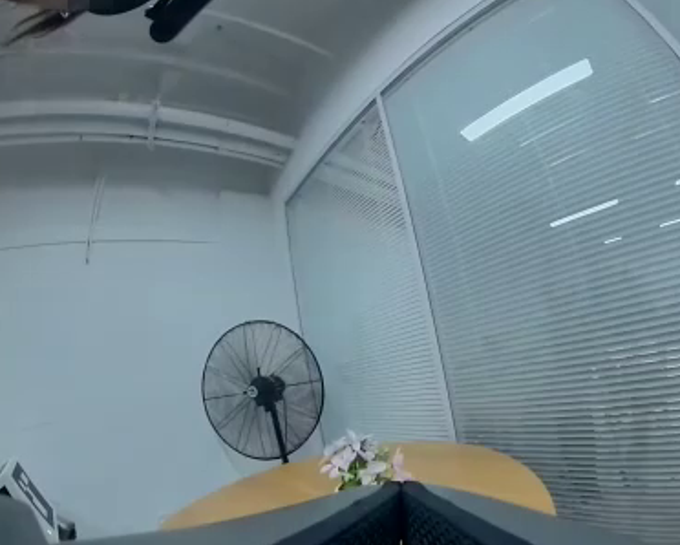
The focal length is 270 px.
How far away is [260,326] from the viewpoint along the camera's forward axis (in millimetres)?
1584

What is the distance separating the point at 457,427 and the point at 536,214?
793mm

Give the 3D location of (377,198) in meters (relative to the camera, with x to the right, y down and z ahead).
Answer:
(0.169, -0.354, 1.327)

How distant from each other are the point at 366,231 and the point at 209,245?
124.4 centimetres

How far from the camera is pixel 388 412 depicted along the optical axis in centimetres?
114.7

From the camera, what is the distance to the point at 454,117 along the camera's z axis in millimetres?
1009

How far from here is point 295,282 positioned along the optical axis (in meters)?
1.978

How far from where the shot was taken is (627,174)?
0.503 m

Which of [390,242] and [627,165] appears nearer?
[627,165]

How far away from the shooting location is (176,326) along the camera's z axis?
170.2 centimetres

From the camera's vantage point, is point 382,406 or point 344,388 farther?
point 344,388

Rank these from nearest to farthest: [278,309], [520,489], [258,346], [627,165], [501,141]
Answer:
1. [520,489]
2. [627,165]
3. [501,141]
4. [258,346]
5. [278,309]

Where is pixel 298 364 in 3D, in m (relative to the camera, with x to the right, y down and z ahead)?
(-0.252, 0.523, 1.556)

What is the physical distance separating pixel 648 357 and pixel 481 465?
53.7 centimetres

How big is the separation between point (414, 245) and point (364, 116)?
85.2cm

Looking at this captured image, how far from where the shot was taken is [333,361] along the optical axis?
1.545 m

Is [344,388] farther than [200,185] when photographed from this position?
No

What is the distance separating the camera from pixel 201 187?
2174mm

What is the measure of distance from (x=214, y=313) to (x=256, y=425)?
812mm

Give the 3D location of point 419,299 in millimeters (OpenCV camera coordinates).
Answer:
(313, 99, 1065)

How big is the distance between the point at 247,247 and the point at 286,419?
1.287 metres

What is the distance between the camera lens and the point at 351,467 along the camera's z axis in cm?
43.7

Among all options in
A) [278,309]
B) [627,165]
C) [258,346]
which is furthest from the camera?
[278,309]
